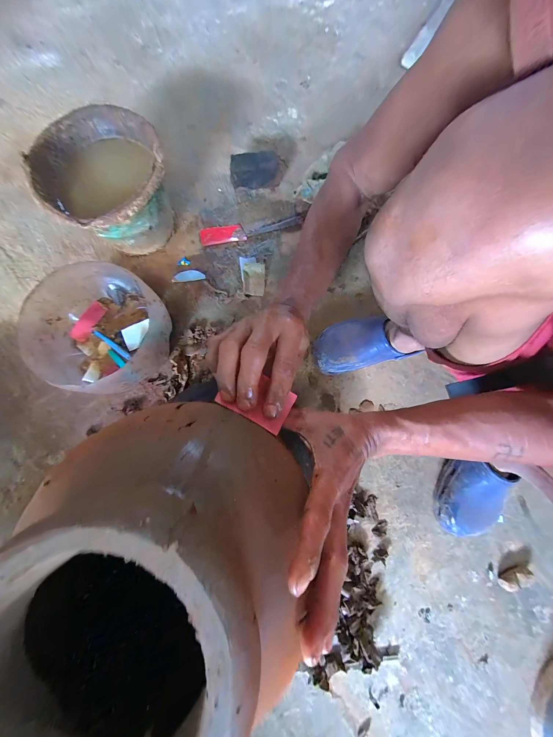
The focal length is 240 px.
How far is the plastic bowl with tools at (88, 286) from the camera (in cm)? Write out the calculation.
Edges: (17, 327), (172, 327)
Actual size ≈ 32.2 cm
Size in the image = 172 − 17 = 155 px
Distance = focal length × actual size ÷ size in the image = 240 × 32.2 ÷ 155 = 49.9 cm
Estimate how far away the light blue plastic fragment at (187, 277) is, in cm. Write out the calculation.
Edges: (173, 278), (205, 275)
Actual size ≈ 7.8 cm
Size in the image = √((205 − 173)² + (278 − 275)²) = 32 px
Distance = focal length × actual size ÷ size in the image = 240 × 7.8 ÷ 32 = 58.5 cm
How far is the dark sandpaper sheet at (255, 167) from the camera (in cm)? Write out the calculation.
Edges: (229, 170), (280, 170)
Actual size ≈ 12.8 cm
Size in the image = 280 − 229 = 51 px
Distance = focal length × actual size ÷ size in the image = 240 × 12.8 ÷ 51 = 60.2 cm
